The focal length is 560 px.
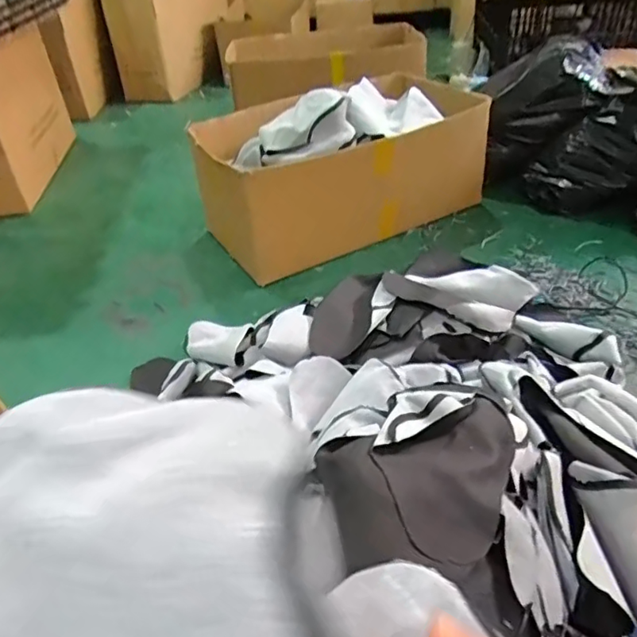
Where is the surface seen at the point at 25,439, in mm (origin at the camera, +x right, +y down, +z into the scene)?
(-137, 57, 261)

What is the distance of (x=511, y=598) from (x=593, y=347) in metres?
0.668

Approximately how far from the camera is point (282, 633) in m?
0.188

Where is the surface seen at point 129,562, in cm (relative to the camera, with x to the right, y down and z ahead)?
(-6.9, 8.9, 20.3)

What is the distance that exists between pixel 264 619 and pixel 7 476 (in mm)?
136

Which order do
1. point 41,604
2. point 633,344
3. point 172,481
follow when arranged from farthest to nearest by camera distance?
point 633,344
point 172,481
point 41,604

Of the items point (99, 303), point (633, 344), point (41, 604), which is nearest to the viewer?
point (41, 604)

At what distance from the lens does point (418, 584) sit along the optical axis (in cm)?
36.7

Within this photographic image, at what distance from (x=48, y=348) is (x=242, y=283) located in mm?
497

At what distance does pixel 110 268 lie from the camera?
1556 mm

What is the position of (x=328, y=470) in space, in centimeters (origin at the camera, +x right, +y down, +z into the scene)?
(1.2, 18.4, 67.5)

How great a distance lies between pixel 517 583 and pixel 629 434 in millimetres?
456

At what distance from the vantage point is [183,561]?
202 millimetres

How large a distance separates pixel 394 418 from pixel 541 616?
0.274 metres

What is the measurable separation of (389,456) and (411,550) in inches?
4.40

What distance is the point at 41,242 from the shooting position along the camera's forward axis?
70.08 inches

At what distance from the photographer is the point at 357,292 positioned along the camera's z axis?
125.8 cm

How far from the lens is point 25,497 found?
23.6cm

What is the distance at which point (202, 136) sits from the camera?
1631 millimetres

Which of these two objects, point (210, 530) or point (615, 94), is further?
point (615, 94)

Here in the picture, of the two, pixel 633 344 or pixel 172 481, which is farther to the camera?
pixel 633 344

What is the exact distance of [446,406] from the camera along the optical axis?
2.506 feet

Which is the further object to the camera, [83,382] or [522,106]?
[522,106]
